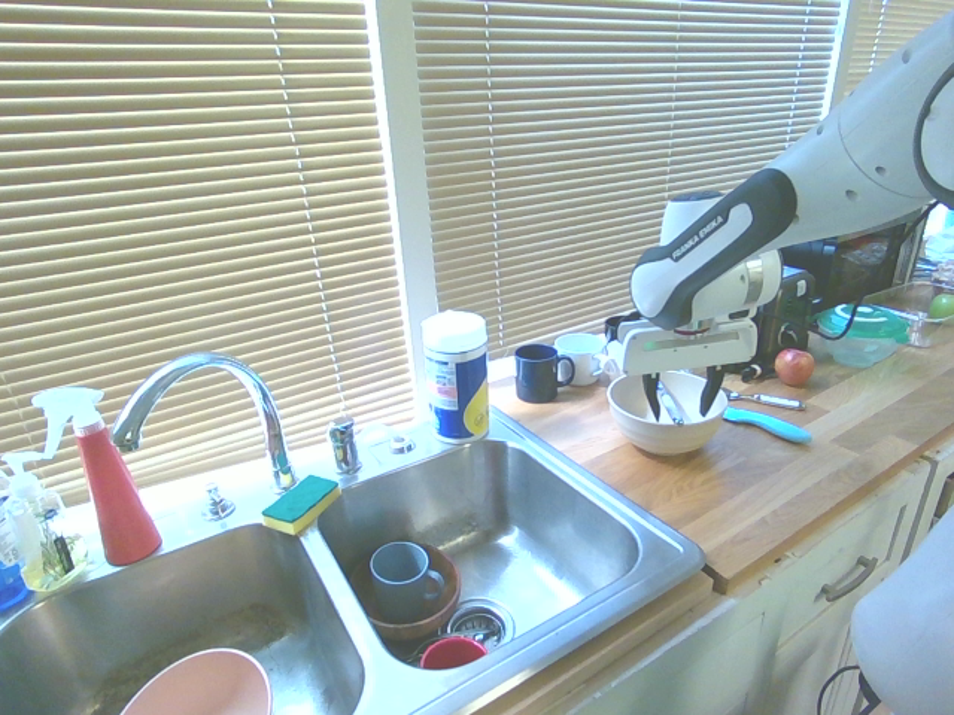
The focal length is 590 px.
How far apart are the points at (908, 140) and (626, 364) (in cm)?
47.2
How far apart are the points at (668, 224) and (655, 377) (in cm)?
23.4
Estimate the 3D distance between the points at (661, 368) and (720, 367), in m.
0.092
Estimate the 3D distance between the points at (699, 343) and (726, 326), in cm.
4.3
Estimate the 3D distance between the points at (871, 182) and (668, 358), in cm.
41.6
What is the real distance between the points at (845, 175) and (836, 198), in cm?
2.1
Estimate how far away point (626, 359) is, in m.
0.849
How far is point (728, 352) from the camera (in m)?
0.851
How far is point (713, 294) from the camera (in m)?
0.665
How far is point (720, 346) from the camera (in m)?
0.846
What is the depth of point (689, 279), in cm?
61.7
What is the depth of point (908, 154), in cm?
42.6
